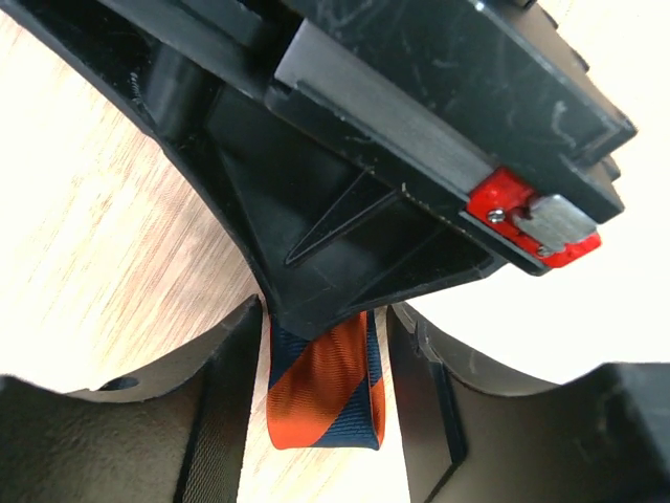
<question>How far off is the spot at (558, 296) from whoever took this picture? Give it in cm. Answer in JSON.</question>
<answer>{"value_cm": 15.4}</answer>
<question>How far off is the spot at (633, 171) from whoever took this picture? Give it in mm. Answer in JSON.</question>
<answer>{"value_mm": 148}</answer>
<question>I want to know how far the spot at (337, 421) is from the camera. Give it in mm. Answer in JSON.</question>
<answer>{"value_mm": 143}</answer>
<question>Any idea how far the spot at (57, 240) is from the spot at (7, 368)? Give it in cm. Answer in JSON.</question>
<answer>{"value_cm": 5.4}</answer>
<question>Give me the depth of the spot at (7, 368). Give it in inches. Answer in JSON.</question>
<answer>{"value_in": 6.0}</answer>
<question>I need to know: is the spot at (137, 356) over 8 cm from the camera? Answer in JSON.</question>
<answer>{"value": true}</answer>
